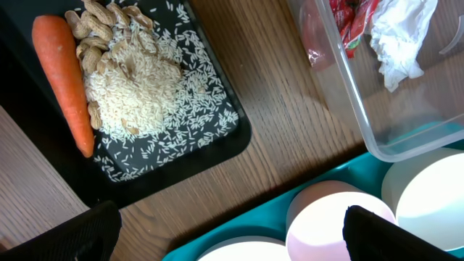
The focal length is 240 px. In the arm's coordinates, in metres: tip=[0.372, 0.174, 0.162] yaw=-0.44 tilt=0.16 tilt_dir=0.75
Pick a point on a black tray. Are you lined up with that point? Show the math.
Black tray: pixel (217, 138)
Going straight down, the gripper lands at: (223, 116)
Offset right in the picture ~ -0.007 m
Offset up in the picture ~ -0.024 m
Picture right, in the arm's axes = (cos(yaw), sin(yaw)) = (cos(-0.44), sin(-0.44)) = (0.905, -0.426)
Picture up, in the arm's axes = (-sin(yaw), cos(yaw)) = (0.426, 0.905)
Move = offset right * picture right + offset up * picture up = -0.007 * (0.905, -0.426) + (-0.024) * (0.426, 0.905) = (-0.017, -0.019) m
New position = tip + move = (0.372, 0.174) + (-0.017, -0.019) = (0.355, 0.155) m
Distance to move = sqrt((-0.017)**2 + (-0.019)**2) = 0.025 m
Lined up (within 0.02 m)? 0.025 >= 0.02, so no
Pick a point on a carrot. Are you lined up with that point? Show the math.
Carrot: pixel (65, 80)
Going straight down, the gripper lands at: (223, 116)
Offset right in the picture ~ -0.143 m
Offset up in the picture ~ 0.041 m
Picture right, in the arm's axes = (cos(yaw), sin(yaw)) = (cos(-0.44), sin(-0.44)) = (0.905, -0.426)
Picture up, in the arm's axes = (-sin(yaw), cos(yaw)) = (0.426, 0.905)
Move = offset right * picture right + offset up * picture up = -0.143 * (0.905, -0.426) + 0.041 * (0.426, 0.905) = (-0.112, 0.098) m
New position = tip + move = (0.372, 0.174) + (-0.112, 0.098) = (0.260, 0.272) m
Distance to move = sqrt((-0.112)**2 + 0.098**2) = 0.149 m
Lined up (within 0.02 m)? 0.149 >= 0.02, so no
